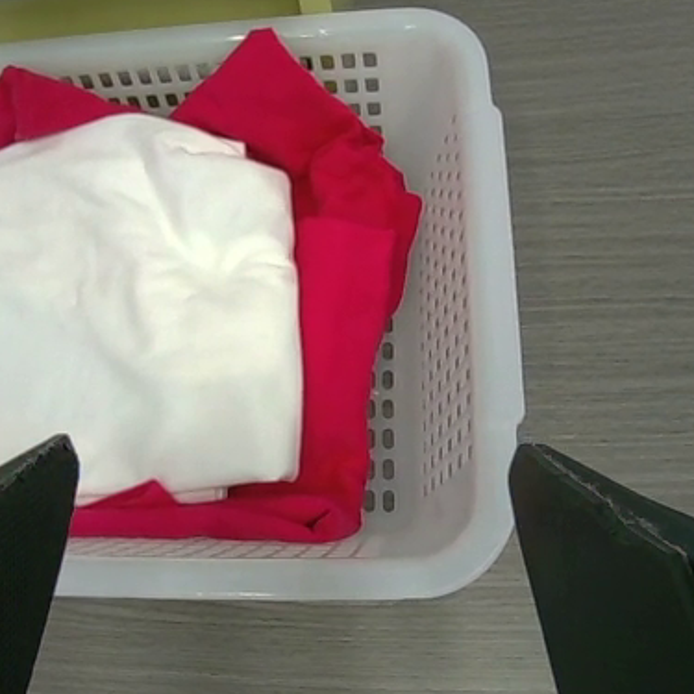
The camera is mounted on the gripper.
(1) If you read the photo like a line of English text, does the white folded cloth at (x=113, y=309) come after or before the middle?
Solution: before
(2) Suppose a fan blew on the white basket at (x=463, y=533) from the side that faces the centre of the picture. Which way would it get pushed, right or left?
Solution: right
